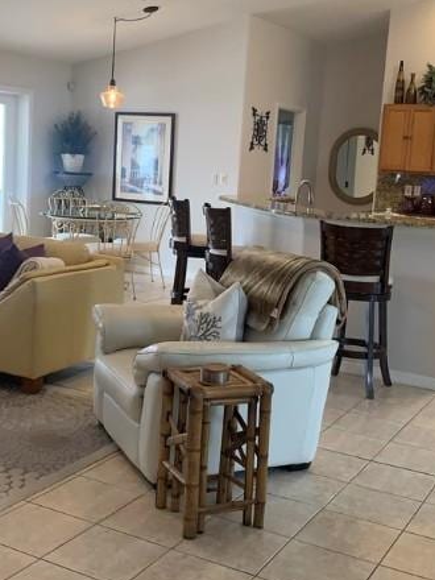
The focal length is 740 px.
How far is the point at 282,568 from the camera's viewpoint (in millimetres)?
2600

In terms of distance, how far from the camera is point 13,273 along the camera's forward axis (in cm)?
441

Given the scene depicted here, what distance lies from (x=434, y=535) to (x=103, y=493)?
4.28 ft

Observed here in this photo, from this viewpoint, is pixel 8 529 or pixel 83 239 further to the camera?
pixel 83 239

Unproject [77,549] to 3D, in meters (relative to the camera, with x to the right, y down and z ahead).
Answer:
(-0.49, 0.90, 2.61)

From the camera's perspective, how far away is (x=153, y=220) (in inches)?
342

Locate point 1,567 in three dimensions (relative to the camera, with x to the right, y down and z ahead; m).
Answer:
(-0.72, 0.92, 2.46)

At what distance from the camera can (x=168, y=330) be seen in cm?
369

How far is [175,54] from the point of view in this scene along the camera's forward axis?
8290 millimetres

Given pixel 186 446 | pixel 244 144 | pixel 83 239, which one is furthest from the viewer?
pixel 244 144

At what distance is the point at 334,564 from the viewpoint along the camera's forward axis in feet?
8.71

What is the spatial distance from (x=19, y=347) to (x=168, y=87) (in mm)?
5058

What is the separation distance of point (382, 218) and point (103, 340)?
2.27m

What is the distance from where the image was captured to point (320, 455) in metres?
3.63

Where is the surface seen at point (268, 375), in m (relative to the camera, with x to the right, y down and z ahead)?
(0.21, 0.35, 3.12)

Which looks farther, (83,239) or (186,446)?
(83,239)

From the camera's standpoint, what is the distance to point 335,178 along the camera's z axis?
32.7 feet

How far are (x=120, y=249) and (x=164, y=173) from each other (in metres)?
1.66

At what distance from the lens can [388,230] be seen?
14.6 ft

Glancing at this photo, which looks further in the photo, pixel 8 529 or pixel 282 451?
pixel 282 451

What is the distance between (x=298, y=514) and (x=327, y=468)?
1.70ft

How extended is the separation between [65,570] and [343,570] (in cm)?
95

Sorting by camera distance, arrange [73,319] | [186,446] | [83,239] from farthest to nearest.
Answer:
[83,239] → [73,319] → [186,446]
